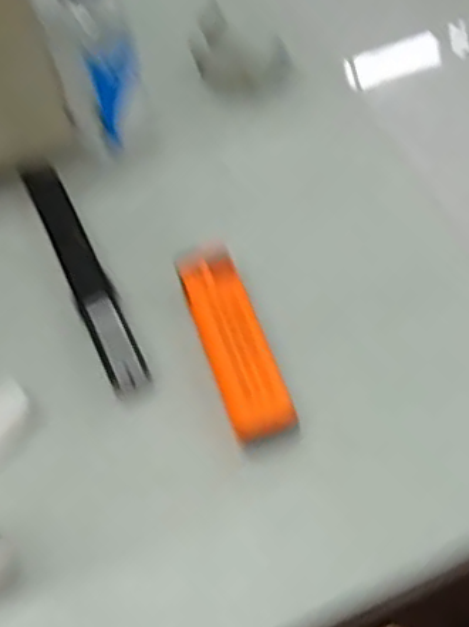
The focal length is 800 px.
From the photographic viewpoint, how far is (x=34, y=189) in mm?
362

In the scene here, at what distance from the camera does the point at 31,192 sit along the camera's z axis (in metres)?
0.362

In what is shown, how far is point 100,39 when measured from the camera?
1.070ft

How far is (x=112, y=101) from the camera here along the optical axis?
0.353 m

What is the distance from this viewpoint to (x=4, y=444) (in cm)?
29.9

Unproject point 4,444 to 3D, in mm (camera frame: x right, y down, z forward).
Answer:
(-83, 47, 299)

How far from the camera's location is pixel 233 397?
0.971ft

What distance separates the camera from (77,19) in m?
0.324

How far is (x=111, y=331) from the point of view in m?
0.310

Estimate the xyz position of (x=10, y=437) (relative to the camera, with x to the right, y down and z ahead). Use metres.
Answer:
(-0.082, 0.045, 0.300)

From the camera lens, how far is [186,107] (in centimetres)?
39.8
